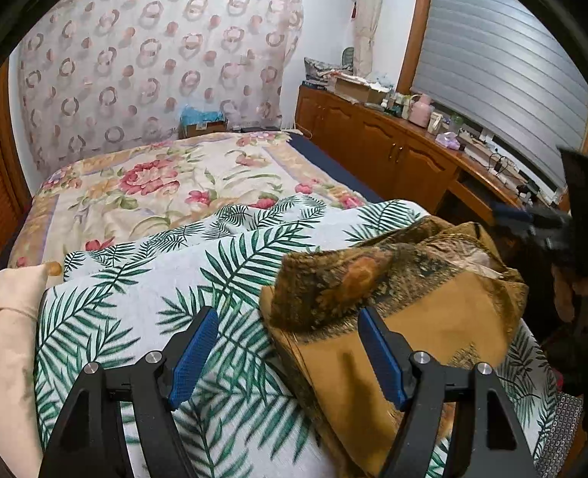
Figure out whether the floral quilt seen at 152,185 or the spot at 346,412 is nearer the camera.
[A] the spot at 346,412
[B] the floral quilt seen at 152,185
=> A
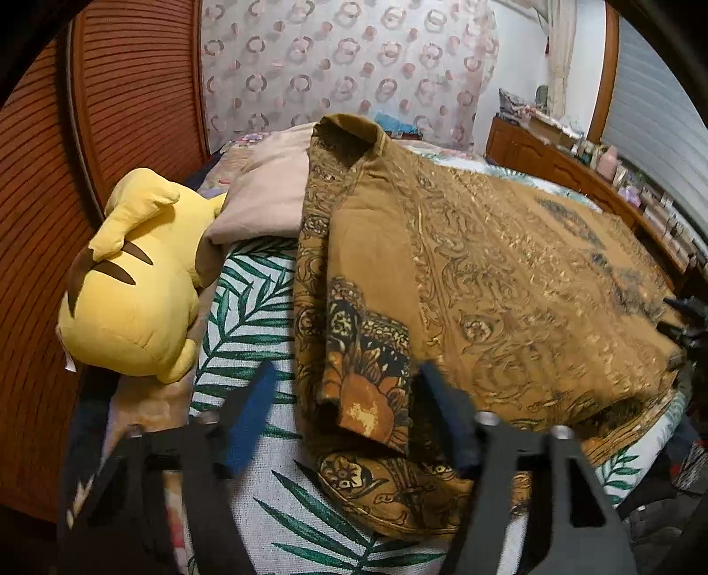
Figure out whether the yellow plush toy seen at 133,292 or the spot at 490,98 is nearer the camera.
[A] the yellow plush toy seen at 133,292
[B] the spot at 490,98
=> A
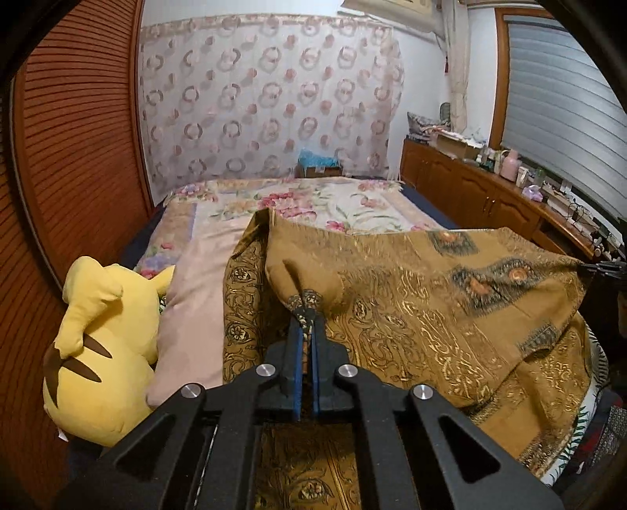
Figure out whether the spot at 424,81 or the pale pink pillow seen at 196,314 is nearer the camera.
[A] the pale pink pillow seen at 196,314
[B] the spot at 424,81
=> A
